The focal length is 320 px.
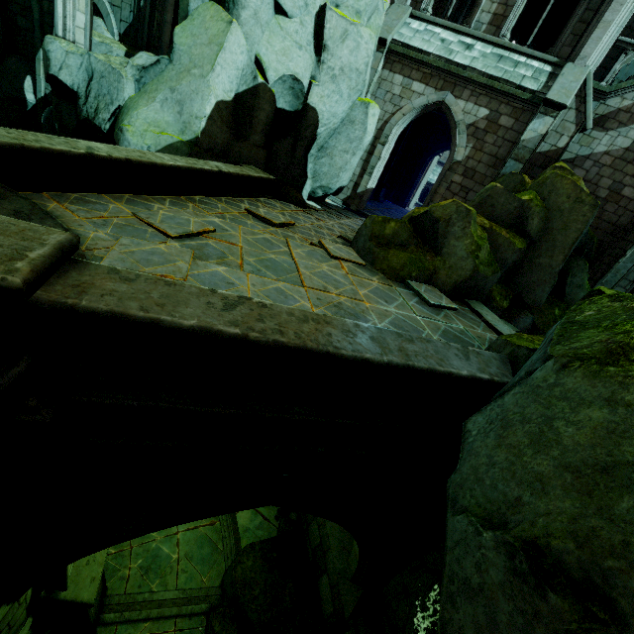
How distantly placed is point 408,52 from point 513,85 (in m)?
4.09

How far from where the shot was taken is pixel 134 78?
9406 millimetres

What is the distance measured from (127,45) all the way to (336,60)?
318 inches

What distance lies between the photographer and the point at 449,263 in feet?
27.9

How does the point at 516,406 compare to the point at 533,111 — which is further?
the point at 533,111

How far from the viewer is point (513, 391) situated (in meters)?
2.89

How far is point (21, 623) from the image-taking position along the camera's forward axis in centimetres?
488

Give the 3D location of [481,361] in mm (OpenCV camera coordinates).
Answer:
(2287, 611, 4395)

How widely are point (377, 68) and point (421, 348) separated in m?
13.5

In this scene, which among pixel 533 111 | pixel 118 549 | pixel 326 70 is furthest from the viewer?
pixel 533 111

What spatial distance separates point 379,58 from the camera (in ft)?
41.2

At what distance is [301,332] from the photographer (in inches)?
127

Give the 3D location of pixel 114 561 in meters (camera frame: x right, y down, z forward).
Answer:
(-4.92, 5.93, 7.70)

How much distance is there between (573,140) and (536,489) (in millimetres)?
14636

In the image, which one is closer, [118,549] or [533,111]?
[118,549]

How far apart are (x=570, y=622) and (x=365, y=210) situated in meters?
15.8

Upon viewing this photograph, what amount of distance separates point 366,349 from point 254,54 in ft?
33.0

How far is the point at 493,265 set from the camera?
880 centimetres

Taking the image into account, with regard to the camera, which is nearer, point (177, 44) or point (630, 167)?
point (177, 44)

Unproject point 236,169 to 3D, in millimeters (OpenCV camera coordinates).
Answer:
(-2252, -4104, 8844)

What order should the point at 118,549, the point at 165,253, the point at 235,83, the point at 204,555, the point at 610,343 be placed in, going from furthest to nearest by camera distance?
the point at 235,83
the point at 204,555
the point at 118,549
the point at 165,253
the point at 610,343

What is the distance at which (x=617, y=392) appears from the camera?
216cm

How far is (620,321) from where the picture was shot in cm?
294
